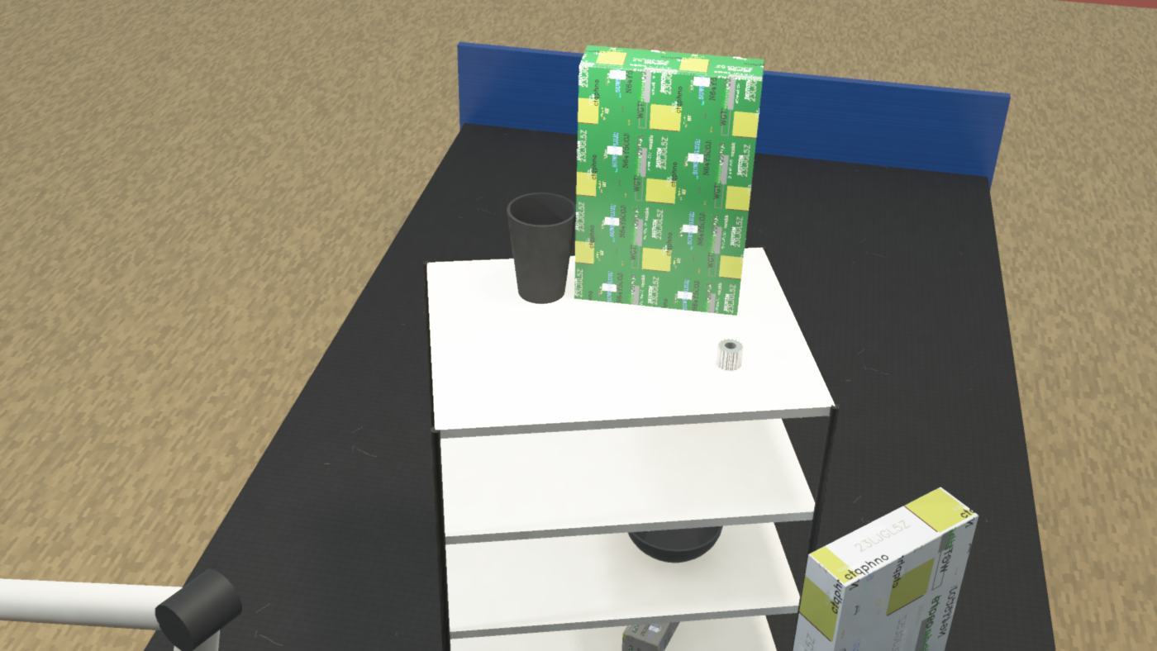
Operator: Checking: how far is the cup @ column 541, row 244 from my camera right now? Reply in plain English.
Robot: The camera is separated from the cup @ column 541, row 244 by 142 cm.
Operator: Checking: how far is the gear @ column 729, row 354 from my camera right now? Reply in plain English.
Robot: The camera is separated from the gear @ column 729, row 354 by 136 cm.
Operator: Checking: how far is the box @ column 664, row 177 from my camera right now? Reply in plain English.
Robot: The camera is separated from the box @ column 664, row 177 by 138 cm.
Operator: Checking: how far is the surface at column 378, row 210 from my camera right now? Reply in plain English.
Robot: The camera is separated from the surface at column 378, row 210 by 388 cm.
